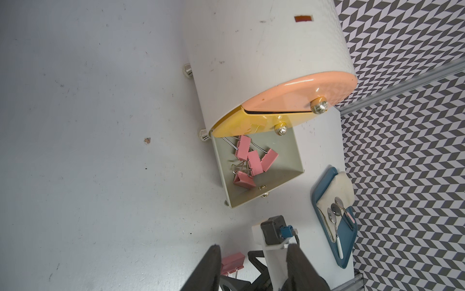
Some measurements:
Question: Give the distance from the end effector fingertips to the bottom drawer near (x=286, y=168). Report lengths in meters.
Answer: The bottom drawer is located 0.318 m from the end effector's fingertips.

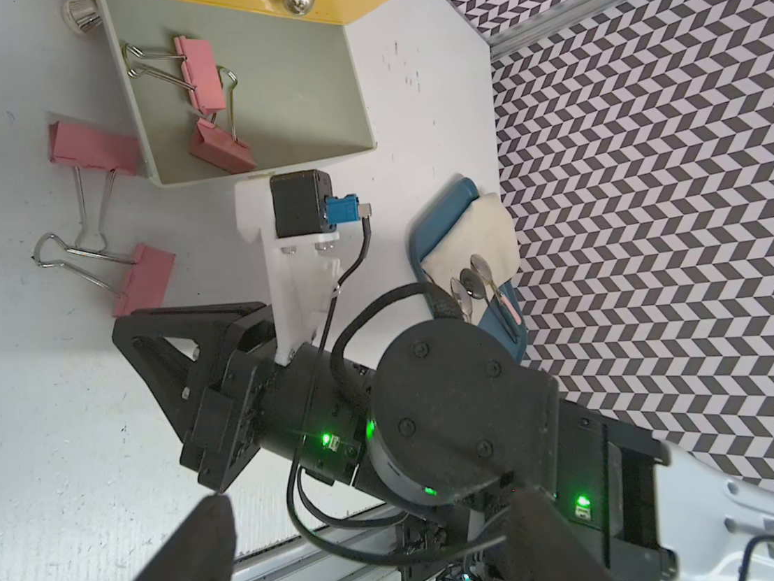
Question: Give the distance from the end effector fingertips to the pink clip near (x=195, y=48). Report lengths in meters.
Answer: The pink clip near (x=195, y=48) is located 0.355 m from the end effector's fingertips.

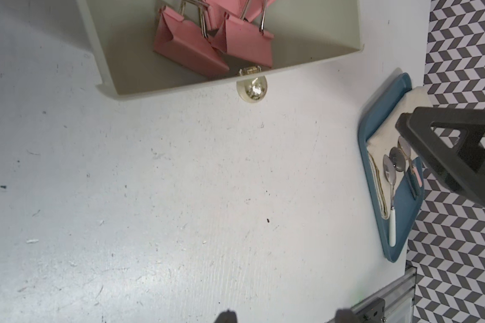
Question: Give the distance from the end effector fingertips to the pink binder clip near (x=182, y=44). Report lengths in meters.
Answer: The pink binder clip near (x=182, y=44) is located 0.167 m from the end effector's fingertips.

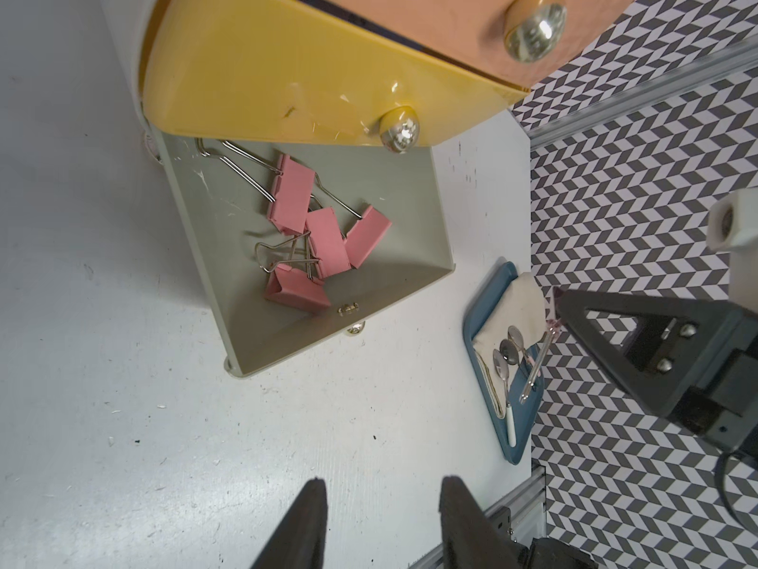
Question: Give the distance from the end effector fingertips to the bottom drawer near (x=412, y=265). Report lengths in meters.
Answer: The bottom drawer is located 0.229 m from the end effector's fingertips.

